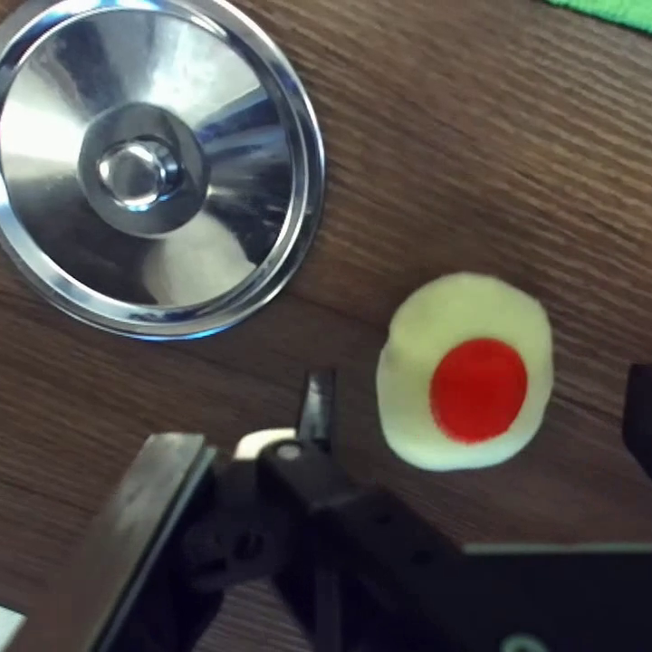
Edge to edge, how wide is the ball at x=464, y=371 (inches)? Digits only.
1.9
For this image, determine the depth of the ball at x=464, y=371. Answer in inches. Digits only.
7.0
